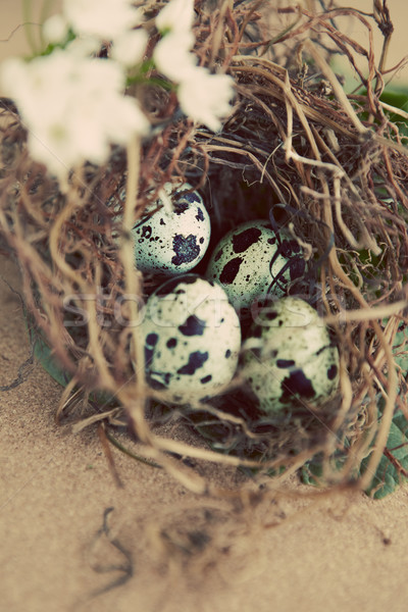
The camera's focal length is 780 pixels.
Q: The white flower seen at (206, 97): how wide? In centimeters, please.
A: 1.2
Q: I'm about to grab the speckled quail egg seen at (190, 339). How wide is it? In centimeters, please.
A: 2.3
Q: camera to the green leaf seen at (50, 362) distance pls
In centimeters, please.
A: 21.5
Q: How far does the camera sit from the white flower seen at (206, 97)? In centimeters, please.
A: 15.5
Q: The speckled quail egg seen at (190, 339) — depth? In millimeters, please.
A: 189
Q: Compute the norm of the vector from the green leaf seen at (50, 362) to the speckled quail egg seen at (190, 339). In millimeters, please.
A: 48
